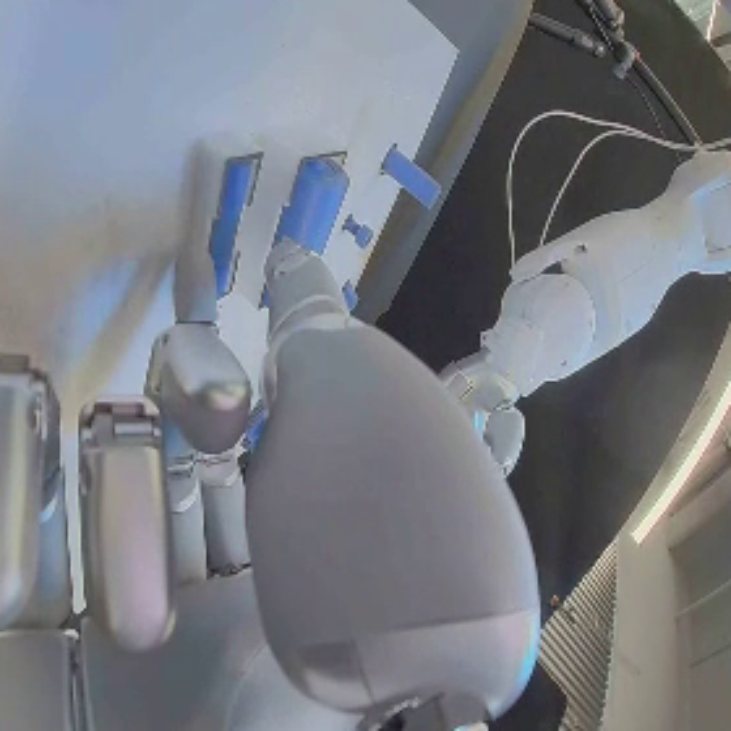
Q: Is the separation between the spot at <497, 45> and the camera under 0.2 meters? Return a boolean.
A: false
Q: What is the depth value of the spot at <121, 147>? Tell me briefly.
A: The depth of the spot at <121, 147> is 0.073 meters.
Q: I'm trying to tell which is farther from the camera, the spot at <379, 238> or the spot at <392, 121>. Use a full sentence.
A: Comparing the spot at <379, 238> with the spot at <392, 121>, the object at greater depth is the spot at <379, 238>.
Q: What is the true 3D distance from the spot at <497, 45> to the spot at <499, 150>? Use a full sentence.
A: The distance from the spot at <497, 45> to the spot at <499, 150> is 0.273 meters.
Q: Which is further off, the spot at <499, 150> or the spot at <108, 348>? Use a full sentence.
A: Comparing how far the spot at <499, 150> and the spot at <108, 348> are from the camera, the farther is the spot at <499, 150>.
